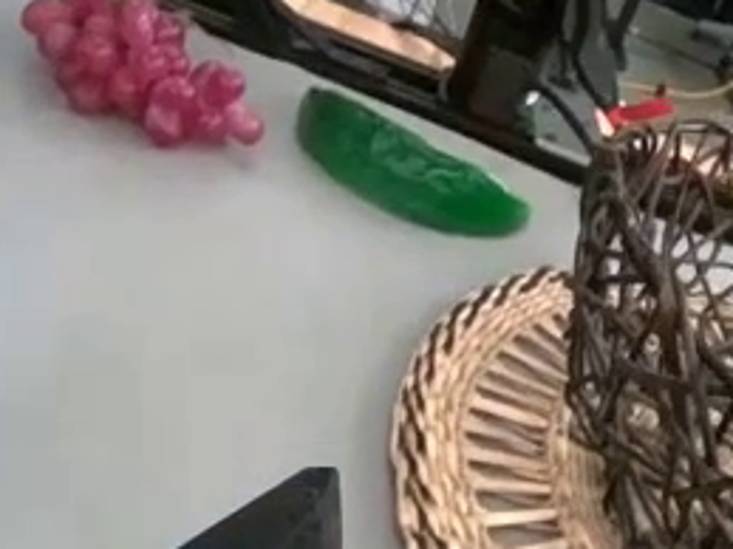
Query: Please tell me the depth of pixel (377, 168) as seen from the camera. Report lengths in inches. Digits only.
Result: 18.5
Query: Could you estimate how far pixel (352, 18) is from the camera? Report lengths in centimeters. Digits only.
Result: 67.2
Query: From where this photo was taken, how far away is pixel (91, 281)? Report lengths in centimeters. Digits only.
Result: 36.1
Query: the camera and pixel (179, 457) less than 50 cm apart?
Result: Yep
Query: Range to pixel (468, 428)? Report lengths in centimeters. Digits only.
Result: 34.3
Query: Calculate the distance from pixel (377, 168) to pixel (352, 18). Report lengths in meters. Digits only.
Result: 0.239
